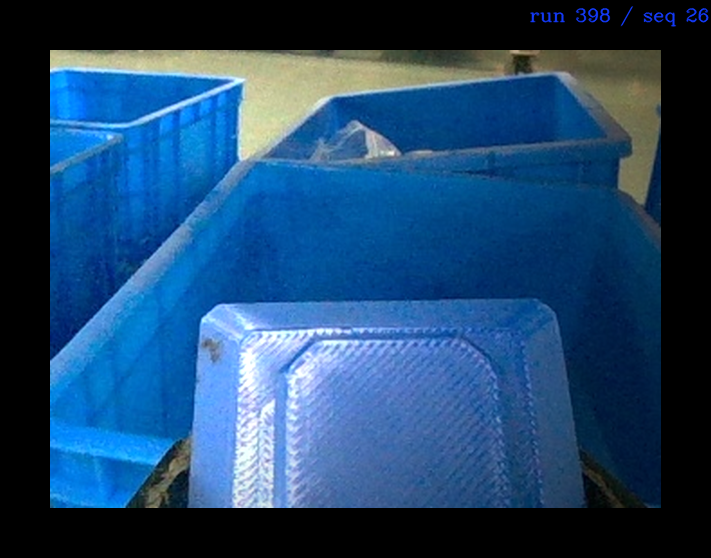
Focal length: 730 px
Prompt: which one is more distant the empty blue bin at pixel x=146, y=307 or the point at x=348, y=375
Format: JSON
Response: {"estimate": "empty blue bin at pixel x=146, y=307"}

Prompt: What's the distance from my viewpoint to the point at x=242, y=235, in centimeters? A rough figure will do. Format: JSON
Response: {"estimate_cm": 59}

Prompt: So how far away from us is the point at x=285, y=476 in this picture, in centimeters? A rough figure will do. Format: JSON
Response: {"estimate_cm": 7}

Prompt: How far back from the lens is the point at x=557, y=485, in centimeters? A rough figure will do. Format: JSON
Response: {"estimate_cm": 7}

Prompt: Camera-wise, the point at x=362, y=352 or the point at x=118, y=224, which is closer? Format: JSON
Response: {"estimate": "point at x=362, y=352"}

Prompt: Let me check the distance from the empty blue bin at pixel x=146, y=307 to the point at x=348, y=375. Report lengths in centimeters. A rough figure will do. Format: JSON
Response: {"estimate_cm": 32}

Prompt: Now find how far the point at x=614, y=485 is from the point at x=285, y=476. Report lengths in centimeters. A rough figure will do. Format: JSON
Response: {"estimate_cm": 3}

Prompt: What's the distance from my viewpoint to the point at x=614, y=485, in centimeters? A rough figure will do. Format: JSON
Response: {"estimate_cm": 7}

